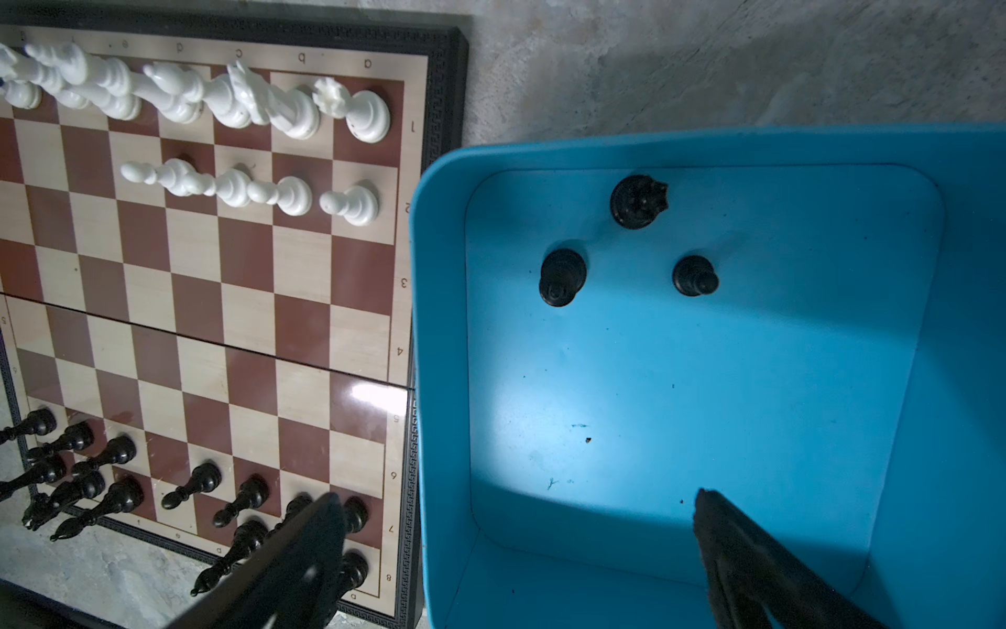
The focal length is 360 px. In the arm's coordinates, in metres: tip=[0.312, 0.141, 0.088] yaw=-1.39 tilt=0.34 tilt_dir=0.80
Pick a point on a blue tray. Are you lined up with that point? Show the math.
Blue tray: pixel (430, 273)
Spot straight below the gripper: (546, 388)
Gap right in the image ≈ -0.035 m
Gap up in the image ≈ 0.056 m
Image right, in the arm's axes = (cos(yaw), sin(yaw)) = (cos(-1.39), sin(-1.39)) = (0.180, -0.984)
Image up, in the arm's axes = (-sin(yaw), cos(yaw)) = (0.984, 0.180)
Move = gap right * image right + gap up * image up = -0.035 * (0.180, -0.984) + 0.056 * (0.984, 0.180) = (0.049, 0.045) m
New position = tip + move = (0.312, 0.141) + (0.049, 0.045) = (0.361, 0.186) m
Distance to move = sqrt(0.049^2 + 0.045^2) = 0.067 m
Lined up (within 0.02 m)? 0.067 >= 0.02, so no
